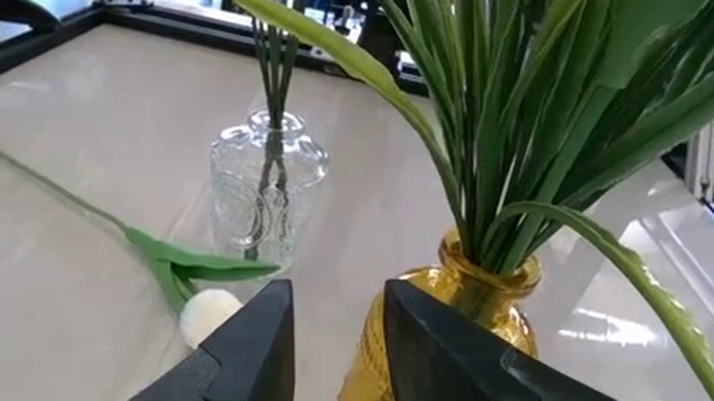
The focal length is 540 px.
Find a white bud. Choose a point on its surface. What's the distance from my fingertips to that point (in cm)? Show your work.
Where the fingertips would meet: at (339, 306), depth ≈ 11.0 cm
White bud: at (213, 306), depth ≈ 26.6 cm
Forward = object depth - fingertip depth = 26.6 - 11.0 = 15.6 cm
Right of the fingertips ≈ -4.9 cm
Down from the fingertips ≈ 2.7 cm
Straight-line distance = √(forward² + right² + down²) = √(15.6² + (-4.9)² + 2.7²) = 16.6 cm
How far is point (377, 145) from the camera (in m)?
0.55
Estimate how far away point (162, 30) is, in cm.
69.6
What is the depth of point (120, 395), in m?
0.26
